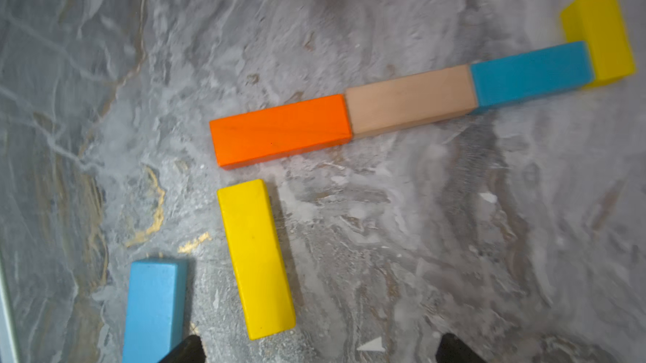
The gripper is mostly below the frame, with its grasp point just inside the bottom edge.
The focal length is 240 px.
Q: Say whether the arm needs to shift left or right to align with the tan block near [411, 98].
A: Right!
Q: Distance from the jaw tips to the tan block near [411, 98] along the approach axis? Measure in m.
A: Still 0.12 meters.
